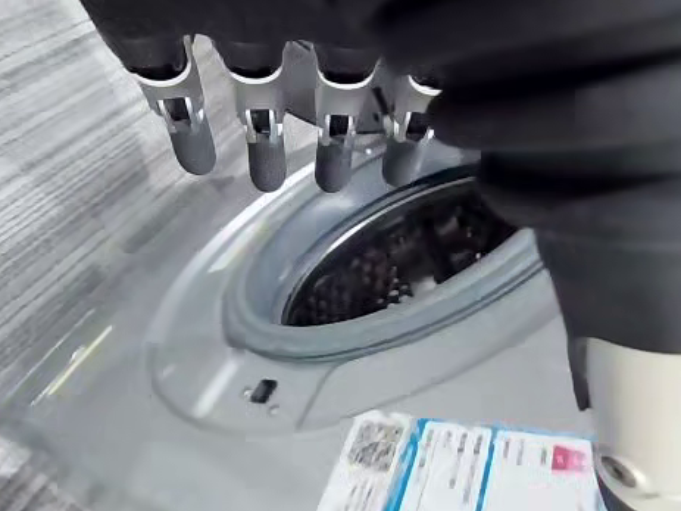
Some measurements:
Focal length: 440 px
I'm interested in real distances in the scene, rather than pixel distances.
Now find how far the spot at [136, 203] is from the spot at [152, 436]. A rough figure will do.
42 cm.

Next, the distance between the spot at [27, 361] and the spot at [256, 61]. A rough figure will do.
56 cm.

Identify the one closer to the camera: the spot at [218, 174] or the spot at [318, 196].
The spot at [318, 196].

So how far away from us is the spot at [256, 61] in this picture? A rough figure will do.
13 cm.

Can you tell me whether the spot at [27, 361] or the spot at [152, 436] is closer to the camera?
The spot at [152, 436].

